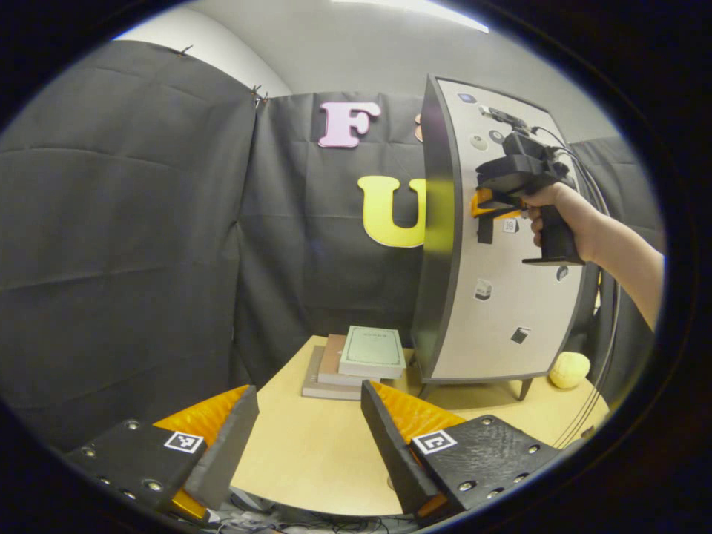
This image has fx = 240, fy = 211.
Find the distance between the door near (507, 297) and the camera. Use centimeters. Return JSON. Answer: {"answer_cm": 45.8}
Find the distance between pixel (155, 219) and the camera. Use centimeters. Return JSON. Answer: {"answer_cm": 55.5}
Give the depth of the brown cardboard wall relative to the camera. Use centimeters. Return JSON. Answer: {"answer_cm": null}
